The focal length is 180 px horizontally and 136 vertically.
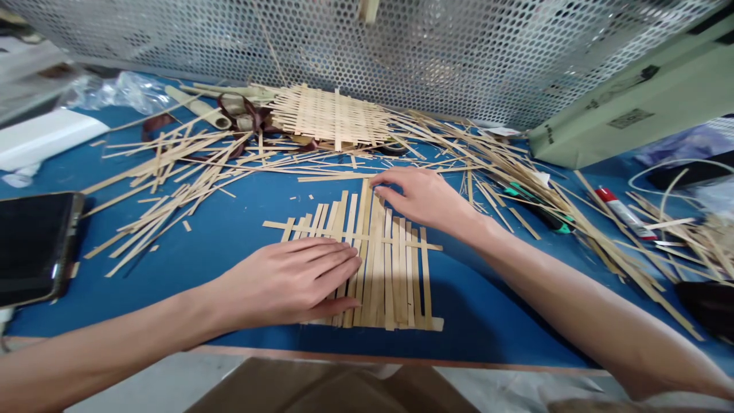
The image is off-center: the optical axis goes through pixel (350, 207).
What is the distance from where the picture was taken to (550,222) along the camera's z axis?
0.313 metres

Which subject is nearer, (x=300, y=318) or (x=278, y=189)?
(x=300, y=318)

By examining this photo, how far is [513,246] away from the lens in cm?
18.8

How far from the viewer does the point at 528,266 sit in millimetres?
184

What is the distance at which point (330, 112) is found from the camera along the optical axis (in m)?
0.339

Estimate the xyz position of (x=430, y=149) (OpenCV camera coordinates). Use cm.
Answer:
(17.1, -16.4, 38.7)

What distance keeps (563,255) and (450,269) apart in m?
0.205

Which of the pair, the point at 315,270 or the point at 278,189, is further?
the point at 278,189

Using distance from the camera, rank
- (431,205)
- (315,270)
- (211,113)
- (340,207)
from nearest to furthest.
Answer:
(315,270) → (431,205) → (340,207) → (211,113)

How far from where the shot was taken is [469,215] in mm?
196

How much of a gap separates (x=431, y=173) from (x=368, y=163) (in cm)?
14.6

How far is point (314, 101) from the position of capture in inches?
13.47

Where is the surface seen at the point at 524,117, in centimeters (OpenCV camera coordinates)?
(41.1, -28.2, 42.9)

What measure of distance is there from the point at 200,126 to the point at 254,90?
14.8 cm

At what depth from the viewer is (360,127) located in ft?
1.121

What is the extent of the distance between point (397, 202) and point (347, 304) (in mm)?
160

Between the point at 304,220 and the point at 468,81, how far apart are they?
19.18 inches

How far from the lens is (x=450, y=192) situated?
214mm

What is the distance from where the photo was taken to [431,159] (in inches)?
14.67

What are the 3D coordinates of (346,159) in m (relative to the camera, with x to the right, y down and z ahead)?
(-0.009, -0.120, 0.342)

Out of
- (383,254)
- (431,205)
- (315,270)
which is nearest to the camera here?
(315,270)

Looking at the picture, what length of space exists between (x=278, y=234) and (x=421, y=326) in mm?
228

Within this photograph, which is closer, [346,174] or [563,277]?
[563,277]
